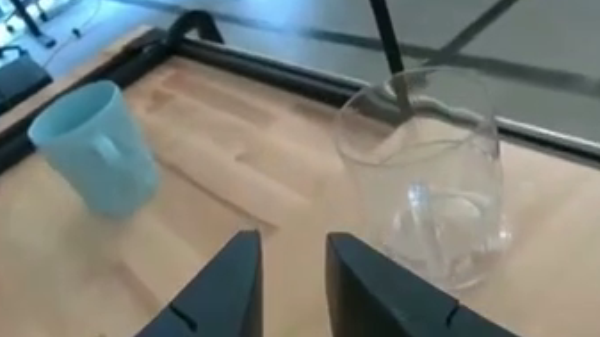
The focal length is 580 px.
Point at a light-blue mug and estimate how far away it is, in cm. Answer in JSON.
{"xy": [86, 138], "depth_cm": 47.7}
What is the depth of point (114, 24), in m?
3.845
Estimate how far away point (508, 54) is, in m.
2.077
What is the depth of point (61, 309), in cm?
46.3
